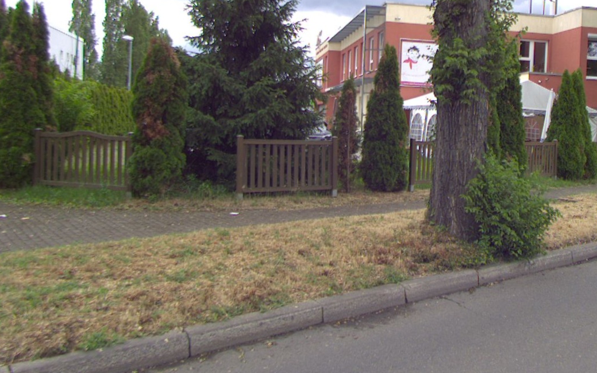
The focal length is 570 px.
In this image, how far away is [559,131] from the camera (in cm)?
1537

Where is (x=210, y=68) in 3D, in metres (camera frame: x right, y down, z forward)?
(-1.62, -2.11, 10.68)

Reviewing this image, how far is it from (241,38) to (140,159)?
3.88 m

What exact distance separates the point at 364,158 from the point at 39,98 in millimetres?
6150

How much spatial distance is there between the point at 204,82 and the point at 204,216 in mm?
3098

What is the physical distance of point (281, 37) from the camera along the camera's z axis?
1080cm

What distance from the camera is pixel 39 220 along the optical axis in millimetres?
8225

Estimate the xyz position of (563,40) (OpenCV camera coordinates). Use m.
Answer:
(12.94, -6.84, 26.28)

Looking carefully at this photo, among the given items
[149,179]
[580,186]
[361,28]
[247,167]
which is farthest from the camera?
[361,28]

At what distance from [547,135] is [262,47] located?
930cm

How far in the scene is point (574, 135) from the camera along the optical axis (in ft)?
49.6

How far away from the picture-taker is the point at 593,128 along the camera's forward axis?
19.3 m

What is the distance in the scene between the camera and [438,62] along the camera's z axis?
20.8 feet

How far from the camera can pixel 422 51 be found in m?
6.24

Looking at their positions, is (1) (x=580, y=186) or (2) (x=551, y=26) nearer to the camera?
(1) (x=580, y=186)

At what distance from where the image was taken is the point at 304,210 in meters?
9.59

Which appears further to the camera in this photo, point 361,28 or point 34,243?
point 361,28

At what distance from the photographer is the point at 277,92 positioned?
1082cm

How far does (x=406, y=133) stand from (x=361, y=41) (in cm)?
2122

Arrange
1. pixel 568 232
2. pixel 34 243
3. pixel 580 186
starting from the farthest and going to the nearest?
pixel 580 186 → pixel 568 232 → pixel 34 243

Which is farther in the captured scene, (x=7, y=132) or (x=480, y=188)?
(x=7, y=132)

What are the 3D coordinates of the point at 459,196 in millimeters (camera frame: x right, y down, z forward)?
(1840, 117, 6372)

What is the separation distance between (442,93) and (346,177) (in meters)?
5.35
